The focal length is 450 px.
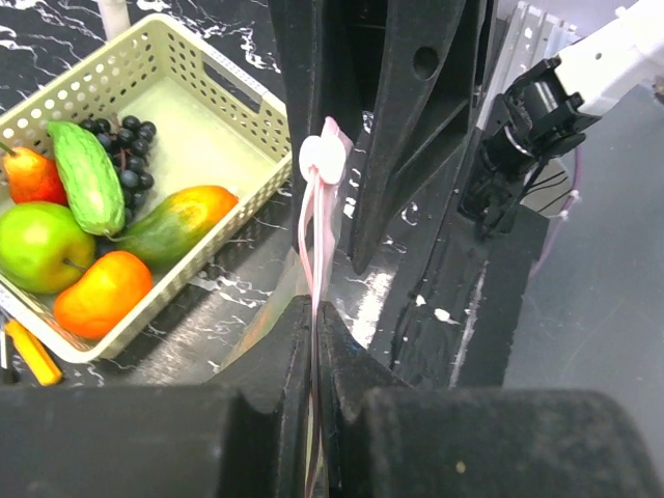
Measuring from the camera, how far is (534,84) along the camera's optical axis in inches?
18.03

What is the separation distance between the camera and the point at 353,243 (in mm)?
171

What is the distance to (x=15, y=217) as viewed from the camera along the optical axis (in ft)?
1.192

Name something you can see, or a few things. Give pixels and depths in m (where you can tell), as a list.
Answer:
- white slider (322, 157): 0.156 m
- zipper (311, 244)

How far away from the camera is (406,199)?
18.9 centimetres

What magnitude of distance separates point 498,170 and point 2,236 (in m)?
0.521

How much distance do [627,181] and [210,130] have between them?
1.837 ft

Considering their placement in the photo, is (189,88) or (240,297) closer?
(240,297)

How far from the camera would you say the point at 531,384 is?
19.30 inches

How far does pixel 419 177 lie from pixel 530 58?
593 millimetres

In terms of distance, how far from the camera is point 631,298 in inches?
22.02

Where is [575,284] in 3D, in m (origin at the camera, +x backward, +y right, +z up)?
(-0.548, 0.294, -0.043)

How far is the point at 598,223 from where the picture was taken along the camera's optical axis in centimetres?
58.7

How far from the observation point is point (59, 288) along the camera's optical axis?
0.391 meters

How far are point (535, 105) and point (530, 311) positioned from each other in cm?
22.8

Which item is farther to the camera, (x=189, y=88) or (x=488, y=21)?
(x=189, y=88)

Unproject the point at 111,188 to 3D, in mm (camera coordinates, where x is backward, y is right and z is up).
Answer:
(-387, -194, 53)

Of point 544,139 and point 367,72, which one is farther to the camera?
point 544,139
